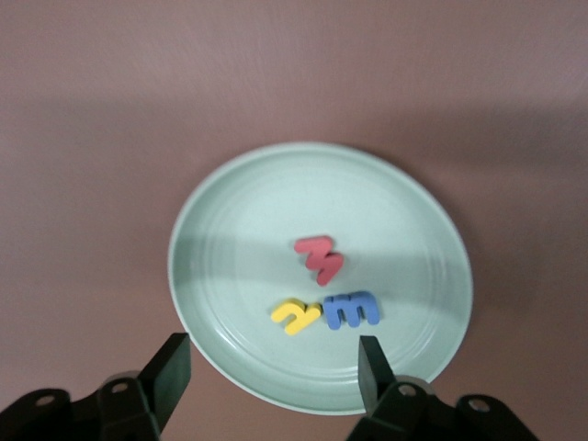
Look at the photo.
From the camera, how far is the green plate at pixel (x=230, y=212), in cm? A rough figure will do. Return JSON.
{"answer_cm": 24}
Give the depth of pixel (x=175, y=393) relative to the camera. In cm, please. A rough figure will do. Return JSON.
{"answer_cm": 14}
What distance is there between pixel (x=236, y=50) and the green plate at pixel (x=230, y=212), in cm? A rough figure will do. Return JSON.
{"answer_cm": 10}
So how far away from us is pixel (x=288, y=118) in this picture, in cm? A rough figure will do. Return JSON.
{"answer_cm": 22}
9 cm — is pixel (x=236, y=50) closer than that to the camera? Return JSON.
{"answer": false}
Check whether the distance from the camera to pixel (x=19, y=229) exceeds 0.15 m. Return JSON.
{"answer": true}
